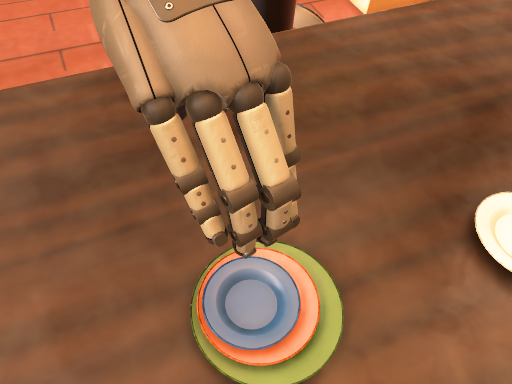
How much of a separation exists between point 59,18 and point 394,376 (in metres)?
2.096

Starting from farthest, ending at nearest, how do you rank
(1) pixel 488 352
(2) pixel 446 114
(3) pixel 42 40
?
(3) pixel 42 40 → (2) pixel 446 114 → (1) pixel 488 352

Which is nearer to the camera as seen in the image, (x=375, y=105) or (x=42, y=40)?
(x=375, y=105)

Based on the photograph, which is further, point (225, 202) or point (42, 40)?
point (42, 40)

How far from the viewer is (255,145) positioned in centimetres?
16.6

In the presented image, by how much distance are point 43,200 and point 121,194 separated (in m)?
0.072

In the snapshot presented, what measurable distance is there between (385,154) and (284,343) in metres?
0.243

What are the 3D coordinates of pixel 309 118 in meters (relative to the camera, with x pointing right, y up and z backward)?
(0.062, 0.085, -0.485)

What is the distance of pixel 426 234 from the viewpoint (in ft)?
1.299

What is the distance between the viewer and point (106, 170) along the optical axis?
42.3 cm

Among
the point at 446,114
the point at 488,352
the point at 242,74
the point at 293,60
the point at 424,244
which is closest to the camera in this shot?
the point at 242,74

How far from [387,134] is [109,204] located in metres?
0.308

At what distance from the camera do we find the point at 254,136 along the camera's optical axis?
0.164 meters

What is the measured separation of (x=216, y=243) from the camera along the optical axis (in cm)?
18.3

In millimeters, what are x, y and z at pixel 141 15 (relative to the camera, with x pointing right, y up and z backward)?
(-41, 63, -151)

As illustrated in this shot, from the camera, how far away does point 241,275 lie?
340 mm

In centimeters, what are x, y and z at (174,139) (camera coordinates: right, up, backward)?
(-3.1, 2.0, -15.7)

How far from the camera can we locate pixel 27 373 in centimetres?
30.4

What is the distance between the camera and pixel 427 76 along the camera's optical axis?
1.790ft

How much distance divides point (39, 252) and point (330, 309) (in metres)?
0.251

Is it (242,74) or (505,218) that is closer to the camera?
(242,74)

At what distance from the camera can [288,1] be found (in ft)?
2.286

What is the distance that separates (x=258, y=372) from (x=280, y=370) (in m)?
0.016
